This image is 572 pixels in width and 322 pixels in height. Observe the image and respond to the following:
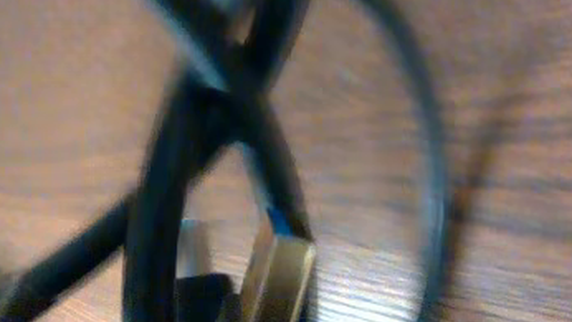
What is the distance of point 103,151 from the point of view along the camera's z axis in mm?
285

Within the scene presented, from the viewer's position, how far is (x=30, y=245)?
36.3 centimetres

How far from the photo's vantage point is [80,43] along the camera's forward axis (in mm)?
312

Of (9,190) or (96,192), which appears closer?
(96,192)

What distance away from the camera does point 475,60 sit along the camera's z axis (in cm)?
13.8

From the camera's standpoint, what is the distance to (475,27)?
0.139 m

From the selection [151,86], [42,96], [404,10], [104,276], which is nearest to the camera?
[404,10]

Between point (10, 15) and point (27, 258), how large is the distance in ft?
0.644

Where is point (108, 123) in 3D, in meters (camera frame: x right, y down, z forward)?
(-0.096, -0.020, 0.282)

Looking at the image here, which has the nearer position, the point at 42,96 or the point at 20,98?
the point at 42,96

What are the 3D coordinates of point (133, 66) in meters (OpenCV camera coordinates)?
(-0.077, -0.047, 0.264)

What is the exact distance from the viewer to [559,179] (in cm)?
12.3

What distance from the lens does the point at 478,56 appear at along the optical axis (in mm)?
138

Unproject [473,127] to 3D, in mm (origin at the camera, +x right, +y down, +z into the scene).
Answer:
(46, -8, 138)

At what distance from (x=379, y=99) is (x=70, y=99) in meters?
0.228

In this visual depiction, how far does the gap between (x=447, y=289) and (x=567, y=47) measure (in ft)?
0.210

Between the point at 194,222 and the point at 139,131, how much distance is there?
63mm

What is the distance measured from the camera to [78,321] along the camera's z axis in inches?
11.85

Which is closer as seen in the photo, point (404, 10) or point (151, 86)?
point (404, 10)

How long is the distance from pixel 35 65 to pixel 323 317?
0.974 ft

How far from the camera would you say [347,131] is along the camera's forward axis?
0.166 meters

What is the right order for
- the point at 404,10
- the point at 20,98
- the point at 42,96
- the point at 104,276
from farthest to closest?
the point at 20,98 > the point at 42,96 > the point at 104,276 > the point at 404,10

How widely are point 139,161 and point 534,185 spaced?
7.17 inches
